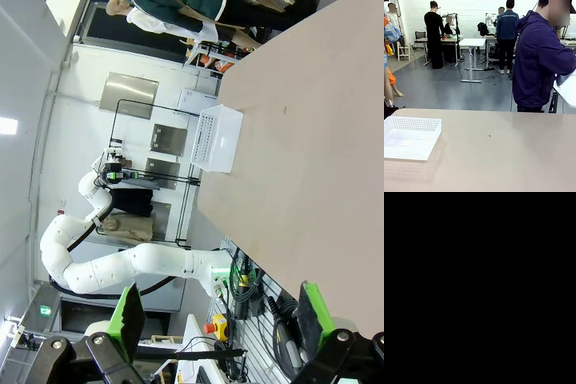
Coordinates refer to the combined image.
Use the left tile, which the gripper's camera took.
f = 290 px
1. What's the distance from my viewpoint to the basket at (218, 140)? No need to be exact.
The estimated depth of the basket at (218, 140) from the camera is 3 feet.
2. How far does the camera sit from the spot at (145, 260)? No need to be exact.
The camera is separated from the spot at (145, 260) by 3 feet.
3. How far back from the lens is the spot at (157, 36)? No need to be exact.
The distance from the camera to the spot at (157, 36) is 13 feet.
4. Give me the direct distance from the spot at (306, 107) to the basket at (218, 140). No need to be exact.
distance from the spot at (306, 107) to the basket at (218, 140) is roughly 1 foot
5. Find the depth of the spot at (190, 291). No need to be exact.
The z-distance from the camera to the spot at (190, 291) is 13 feet.
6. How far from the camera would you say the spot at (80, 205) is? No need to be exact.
By my estimate, the spot at (80, 205) is 13 feet from the camera.
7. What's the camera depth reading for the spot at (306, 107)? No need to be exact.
In this image, the depth of the spot at (306, 107) is roughly 2 feet.
